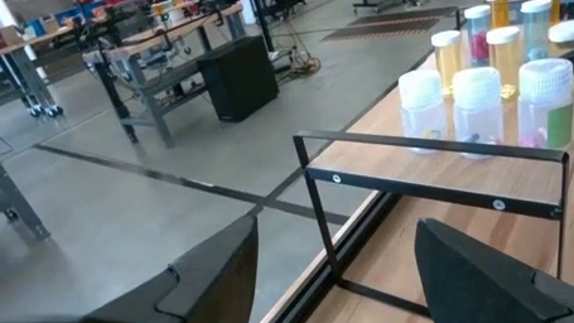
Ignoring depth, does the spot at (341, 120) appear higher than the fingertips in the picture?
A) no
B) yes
B

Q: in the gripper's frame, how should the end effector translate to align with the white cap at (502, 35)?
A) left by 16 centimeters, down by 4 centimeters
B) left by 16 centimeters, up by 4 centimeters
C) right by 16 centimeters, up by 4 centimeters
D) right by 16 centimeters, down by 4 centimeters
C

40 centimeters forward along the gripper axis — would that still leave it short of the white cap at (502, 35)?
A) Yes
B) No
B

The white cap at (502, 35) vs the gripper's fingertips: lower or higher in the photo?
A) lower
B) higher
B

